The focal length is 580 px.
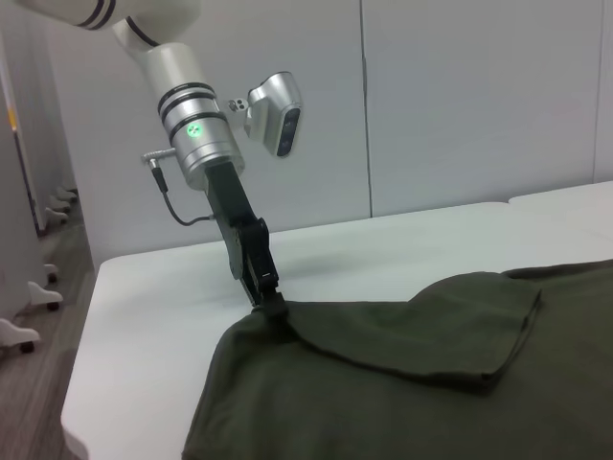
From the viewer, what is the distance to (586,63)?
898 mm

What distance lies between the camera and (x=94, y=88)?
74.7cm

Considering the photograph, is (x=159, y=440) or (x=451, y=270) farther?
(x=451, y=270)

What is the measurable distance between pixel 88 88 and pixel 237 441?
0.54 metres

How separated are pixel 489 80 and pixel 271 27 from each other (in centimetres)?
33.5

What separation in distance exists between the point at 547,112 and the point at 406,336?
57.5 centimetres

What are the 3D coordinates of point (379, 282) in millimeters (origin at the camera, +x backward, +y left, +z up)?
(-627, -73, -55)

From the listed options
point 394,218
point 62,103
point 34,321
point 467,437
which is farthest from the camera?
point 34,321

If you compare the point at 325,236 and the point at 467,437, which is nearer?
the point at 467,437

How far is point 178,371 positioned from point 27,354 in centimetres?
178.6

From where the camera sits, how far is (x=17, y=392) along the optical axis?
176.4 cm

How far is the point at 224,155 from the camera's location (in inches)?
21.01

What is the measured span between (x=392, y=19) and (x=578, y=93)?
0.33 m

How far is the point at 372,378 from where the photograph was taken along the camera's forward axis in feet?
1.43

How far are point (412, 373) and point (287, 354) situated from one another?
10.4cm

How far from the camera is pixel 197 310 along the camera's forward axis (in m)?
0.61

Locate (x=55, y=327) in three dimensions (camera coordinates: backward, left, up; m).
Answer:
(-2.223, 0.975, -0.364)

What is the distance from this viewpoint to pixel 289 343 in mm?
496

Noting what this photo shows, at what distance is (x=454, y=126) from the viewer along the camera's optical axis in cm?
87.5

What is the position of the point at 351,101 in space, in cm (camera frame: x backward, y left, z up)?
(-82.7, -5.7, 18.6)

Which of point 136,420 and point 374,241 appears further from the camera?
point 374,241

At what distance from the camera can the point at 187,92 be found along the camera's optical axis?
54.9cm

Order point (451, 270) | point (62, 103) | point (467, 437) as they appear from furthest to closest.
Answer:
point (62, 103)
point (451, 270)
point (467, 437)
